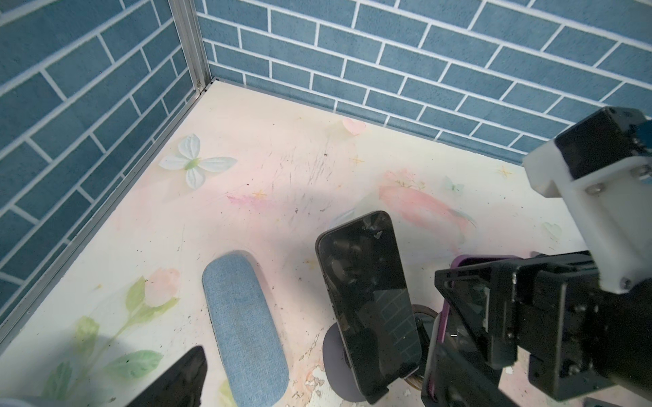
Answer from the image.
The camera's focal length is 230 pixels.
jaw tip to the dark phone at 356,249 distance: 4.1 in
